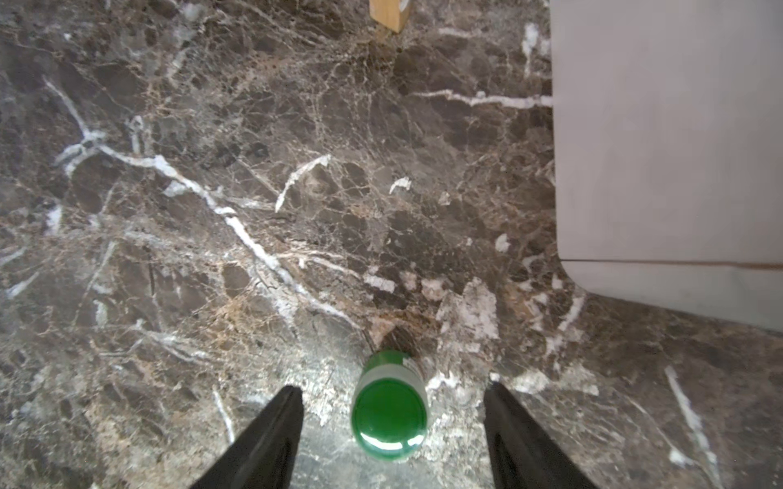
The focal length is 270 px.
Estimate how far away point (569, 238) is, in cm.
14.4
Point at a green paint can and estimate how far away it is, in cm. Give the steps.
Position in the image: (390, 411)
Endpoints: (353, 400), (428, 410)
Apparent size = √((428 − 353)² + (410 − 400)²) = 76 px
True size ≈ 3.1 cm
Distance from the camera = focal length × true size / apparent size = 270 × 3.1 / 76 = 11.0 cm
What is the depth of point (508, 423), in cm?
7.7
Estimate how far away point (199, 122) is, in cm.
15.6
